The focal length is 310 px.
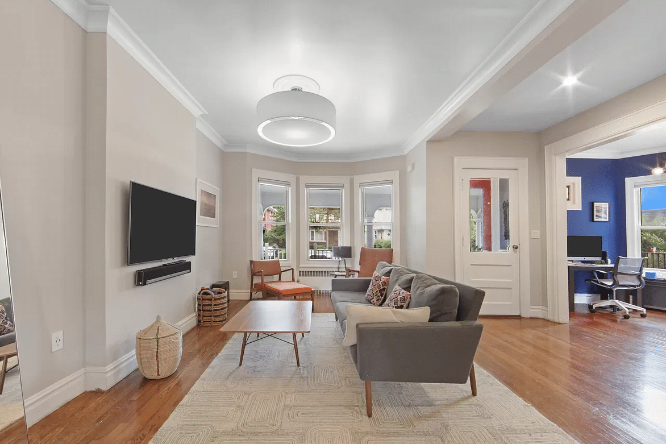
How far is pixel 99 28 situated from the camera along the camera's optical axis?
7.29ft

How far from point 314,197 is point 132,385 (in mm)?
4268

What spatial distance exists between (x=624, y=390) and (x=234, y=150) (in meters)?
5.48

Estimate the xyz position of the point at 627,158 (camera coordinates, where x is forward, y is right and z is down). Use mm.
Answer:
(5276, 5102, -1092)

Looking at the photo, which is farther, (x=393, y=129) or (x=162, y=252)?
(x=393, y=129)

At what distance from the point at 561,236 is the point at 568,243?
1.25m

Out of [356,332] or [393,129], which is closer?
[356,332]

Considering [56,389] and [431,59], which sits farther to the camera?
[431,59]

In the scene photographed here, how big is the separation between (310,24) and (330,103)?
647 mm

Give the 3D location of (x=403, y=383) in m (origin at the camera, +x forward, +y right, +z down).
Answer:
(2.38, 0.55, 1.26)

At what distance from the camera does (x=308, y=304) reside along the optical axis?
3.37 metres

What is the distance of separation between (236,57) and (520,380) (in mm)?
3563

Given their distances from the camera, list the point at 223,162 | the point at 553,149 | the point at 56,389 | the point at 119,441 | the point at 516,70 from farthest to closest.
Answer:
the point at 223,162, the point at 553,149, the point at 516,70, the point at 56,389, the point at 119,441

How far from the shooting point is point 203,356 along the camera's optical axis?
9.33 ft

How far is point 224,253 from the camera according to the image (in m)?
5.17

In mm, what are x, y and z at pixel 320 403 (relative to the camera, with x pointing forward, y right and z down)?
(2040, -85, 1213)

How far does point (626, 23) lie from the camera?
218 centimetres

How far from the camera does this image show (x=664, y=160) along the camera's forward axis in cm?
495

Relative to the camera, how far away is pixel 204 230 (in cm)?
436

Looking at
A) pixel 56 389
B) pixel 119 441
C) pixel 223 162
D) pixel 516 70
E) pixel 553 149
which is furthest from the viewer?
pixel 223 162

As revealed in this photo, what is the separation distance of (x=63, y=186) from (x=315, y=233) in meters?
4.24

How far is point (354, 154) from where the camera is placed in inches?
233

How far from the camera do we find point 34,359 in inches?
70.9
